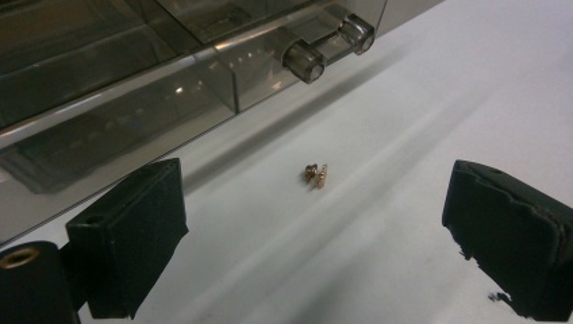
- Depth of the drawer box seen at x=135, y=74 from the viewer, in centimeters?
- The depth is 6.7 cm.
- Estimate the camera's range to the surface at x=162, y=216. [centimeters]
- 7.9 cm.
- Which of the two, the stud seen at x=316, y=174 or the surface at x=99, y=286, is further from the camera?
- The stud seen at x=316, y=174 is more distant.
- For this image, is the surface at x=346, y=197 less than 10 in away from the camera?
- Yes.
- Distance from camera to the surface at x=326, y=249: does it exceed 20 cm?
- No.
